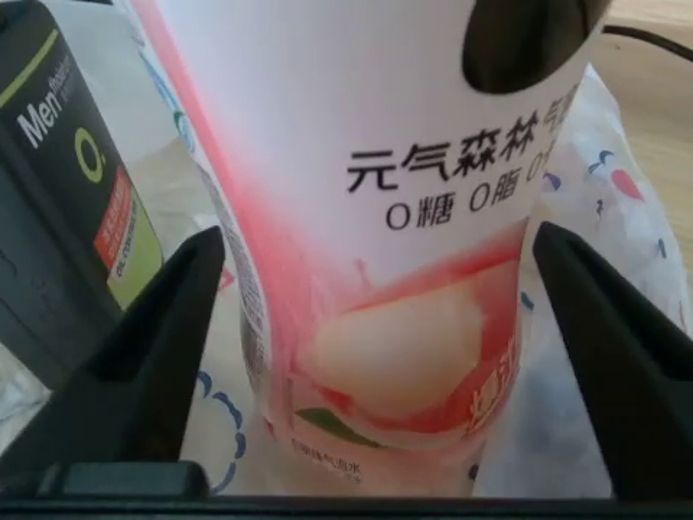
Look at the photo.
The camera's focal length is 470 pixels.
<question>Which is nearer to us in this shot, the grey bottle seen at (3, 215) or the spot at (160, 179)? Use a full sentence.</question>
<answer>Checking the grey bottle seen at (3, 215) against the spot at (160, 179), the one with less depth is the grey bottle seen at (3, 215).</answer>
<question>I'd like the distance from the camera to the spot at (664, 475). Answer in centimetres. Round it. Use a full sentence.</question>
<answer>Along the camera's viewing axis, the spot at (664, 475) is 7 cm out.</answer>
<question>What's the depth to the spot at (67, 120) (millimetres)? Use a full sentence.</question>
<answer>From where the picture was taken, the spot at (67, 120) is about 122 mm away.</answer>
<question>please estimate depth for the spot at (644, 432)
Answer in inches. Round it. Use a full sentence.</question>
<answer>The spot at (644, 432) lies at roughly 3 in from the camera.</answer>
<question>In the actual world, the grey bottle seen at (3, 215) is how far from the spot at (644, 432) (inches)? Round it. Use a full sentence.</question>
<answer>A string stretched from the grey bottle seen at (3, 215) to the spot at (644, 432) would measure 5 in.</answer>
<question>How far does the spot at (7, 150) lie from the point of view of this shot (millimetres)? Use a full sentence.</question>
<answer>Looking through the camera, the spot at (7, 150) is about 98 mm away.</answer>
